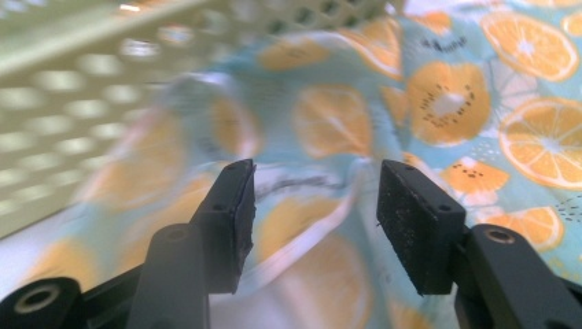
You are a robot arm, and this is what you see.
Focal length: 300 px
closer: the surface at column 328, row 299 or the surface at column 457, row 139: surface at column 328, row 299
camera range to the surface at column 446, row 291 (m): 0.08
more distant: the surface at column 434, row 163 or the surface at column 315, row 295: surface at column 434, row 163
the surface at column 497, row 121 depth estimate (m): 0.17
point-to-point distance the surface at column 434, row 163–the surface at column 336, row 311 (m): 0.09
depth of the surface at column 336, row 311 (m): 0.13
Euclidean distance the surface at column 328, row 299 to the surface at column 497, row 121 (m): 0.13
